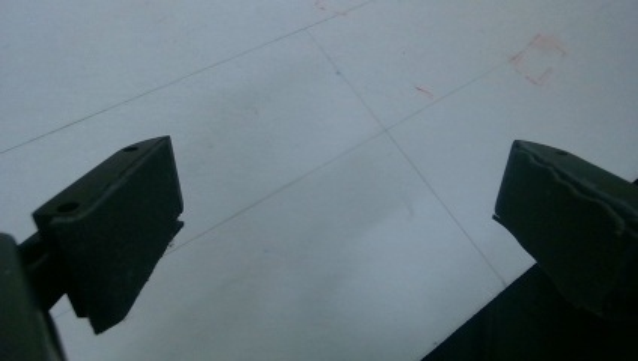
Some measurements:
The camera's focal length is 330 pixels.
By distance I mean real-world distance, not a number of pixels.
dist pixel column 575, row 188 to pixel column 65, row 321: 19.2cm.
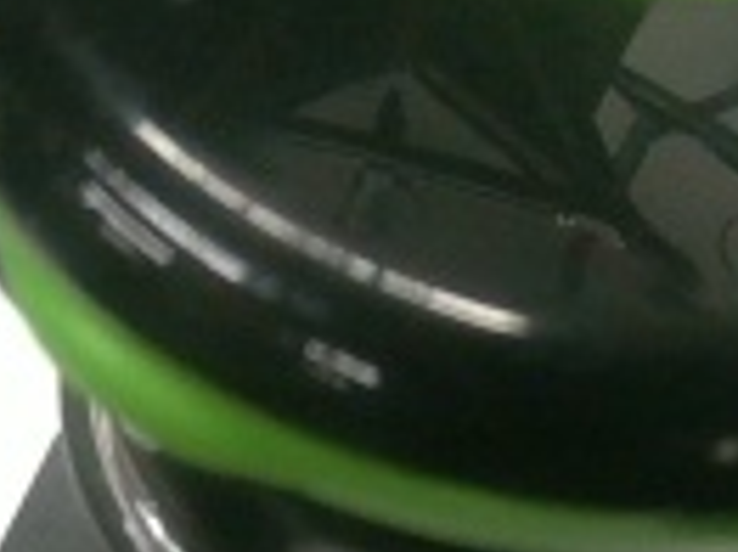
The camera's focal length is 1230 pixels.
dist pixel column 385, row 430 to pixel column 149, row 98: 1.0cm.
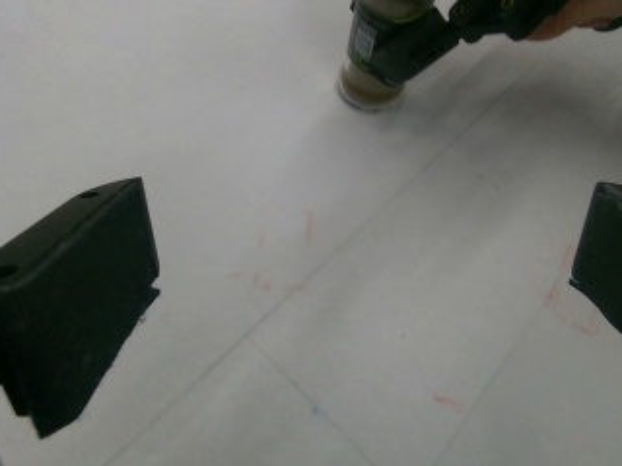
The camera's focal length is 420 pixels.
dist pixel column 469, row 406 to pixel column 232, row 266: 12.2cm.
